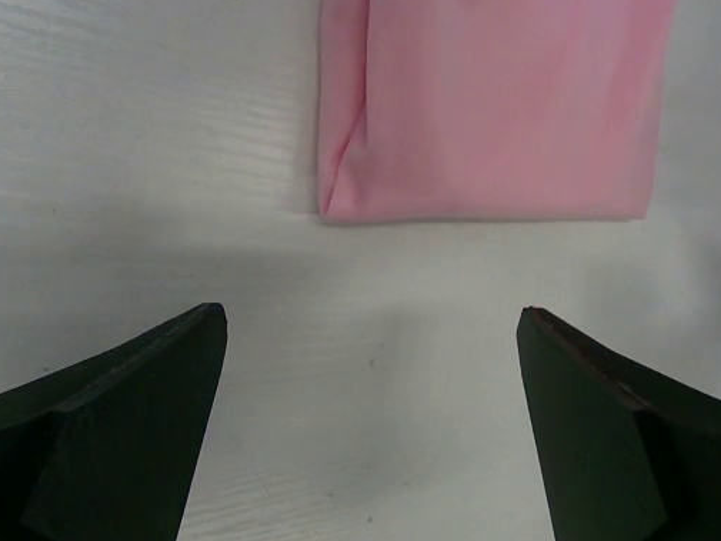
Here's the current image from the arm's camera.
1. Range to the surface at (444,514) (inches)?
Relative to the camera, the surface at (444,514) sits at a depth of 9.8 inches.
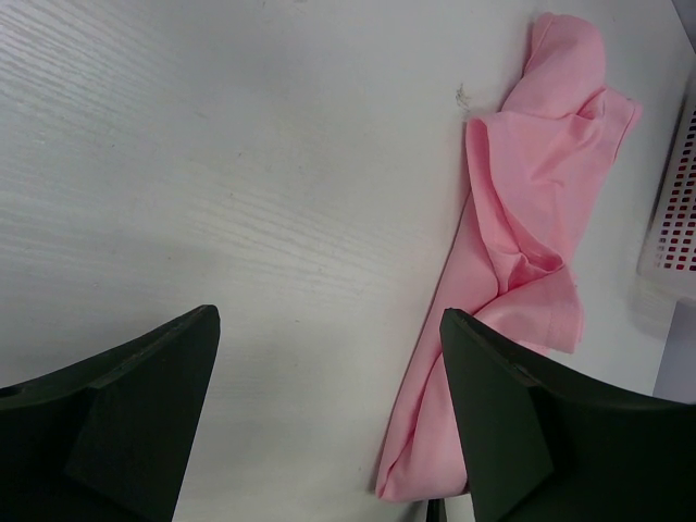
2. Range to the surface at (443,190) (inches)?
Relative to the camera, the surface at (443,190) sits at a depth of 11.5 inches.
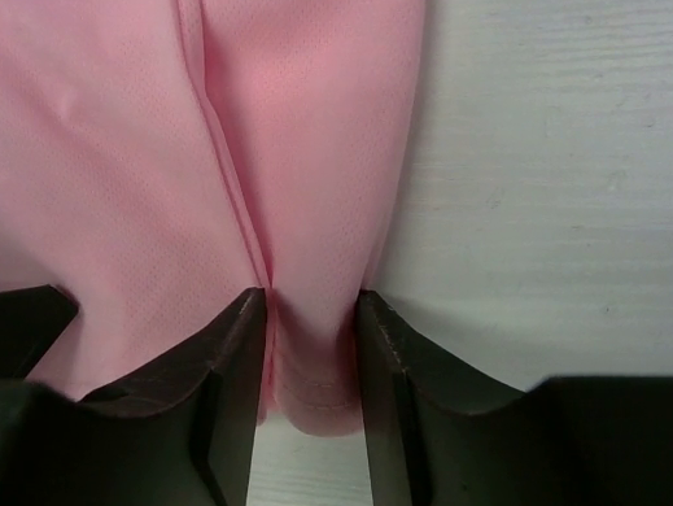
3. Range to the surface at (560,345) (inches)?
Relative to the camera, the surface at (560,345) sits at a depth of 5.6 inches.
